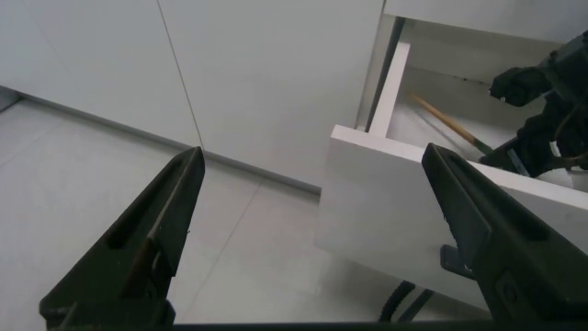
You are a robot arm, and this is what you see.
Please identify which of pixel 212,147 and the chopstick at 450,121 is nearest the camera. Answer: the chopstick at 450,121
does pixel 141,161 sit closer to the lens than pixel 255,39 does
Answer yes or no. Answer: no
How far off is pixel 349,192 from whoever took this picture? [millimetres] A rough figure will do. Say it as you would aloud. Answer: three hundred nine millimetres
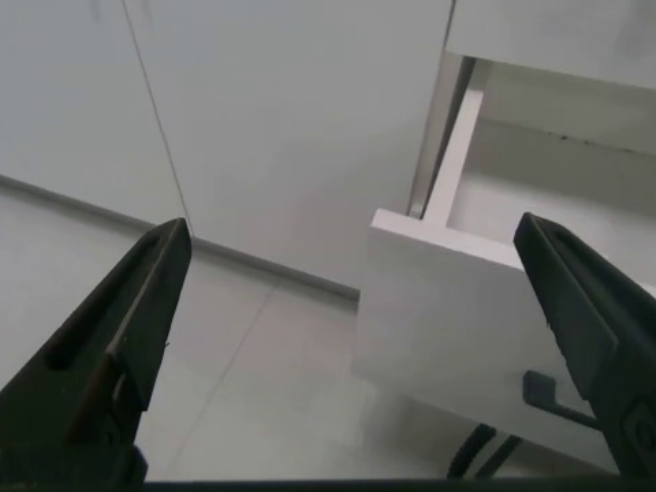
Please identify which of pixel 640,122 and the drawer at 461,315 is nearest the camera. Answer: the drawer at 461,315
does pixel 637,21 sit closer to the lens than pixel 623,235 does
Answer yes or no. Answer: yes
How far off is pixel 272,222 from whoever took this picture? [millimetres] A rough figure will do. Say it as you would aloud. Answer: six hundred eighty-three millimetres
